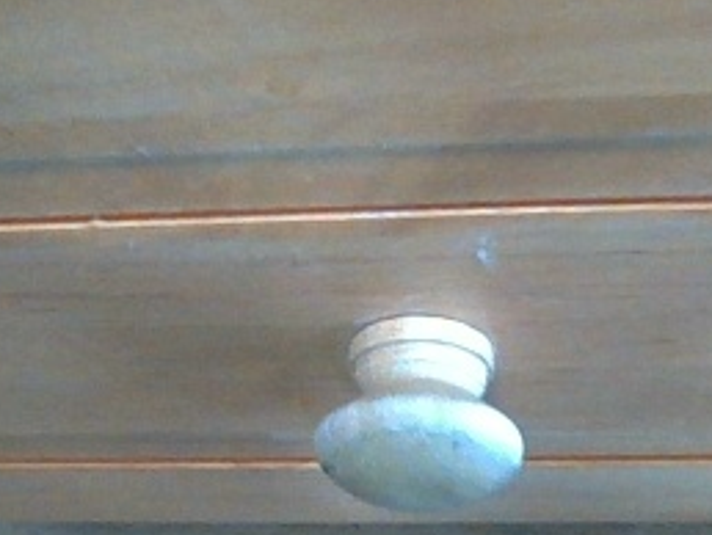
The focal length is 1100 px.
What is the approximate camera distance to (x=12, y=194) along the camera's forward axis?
117mm

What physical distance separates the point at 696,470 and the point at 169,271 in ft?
0.29

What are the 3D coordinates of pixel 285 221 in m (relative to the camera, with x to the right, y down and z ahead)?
(-0.007, -0.005, 0.117)

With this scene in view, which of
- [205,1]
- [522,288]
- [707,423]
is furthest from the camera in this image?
[707,423]

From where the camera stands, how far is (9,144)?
0.11 meters

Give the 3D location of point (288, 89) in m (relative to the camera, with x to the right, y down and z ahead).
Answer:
(-0.006, -0.016, 0.100)

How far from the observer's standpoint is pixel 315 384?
15.0 centimetres

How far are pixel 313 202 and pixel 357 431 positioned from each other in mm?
27

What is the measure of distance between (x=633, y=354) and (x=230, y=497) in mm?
85

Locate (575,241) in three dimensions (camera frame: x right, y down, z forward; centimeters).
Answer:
(2.3, -0.3, 11.6)

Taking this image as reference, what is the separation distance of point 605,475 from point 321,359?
56 millimetres

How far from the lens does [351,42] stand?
0.310 feet

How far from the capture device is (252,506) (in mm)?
196

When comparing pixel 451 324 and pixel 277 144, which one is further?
pixel 451 324

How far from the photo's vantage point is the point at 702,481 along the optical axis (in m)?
0.17

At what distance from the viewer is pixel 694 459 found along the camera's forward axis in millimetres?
165

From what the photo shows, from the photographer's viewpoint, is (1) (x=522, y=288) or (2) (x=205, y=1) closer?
(2) (x=205, y=1)

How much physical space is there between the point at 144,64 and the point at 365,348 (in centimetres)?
4.8

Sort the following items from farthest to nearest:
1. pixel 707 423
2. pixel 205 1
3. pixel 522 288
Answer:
pixel 707 423
pixel 522 288
pixel 205 1

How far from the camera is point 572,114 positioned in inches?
3.92

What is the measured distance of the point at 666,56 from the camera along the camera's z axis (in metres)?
0.09

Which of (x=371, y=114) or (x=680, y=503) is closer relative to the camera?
(x=371, y=114)

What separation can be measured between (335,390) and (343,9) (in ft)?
0.23
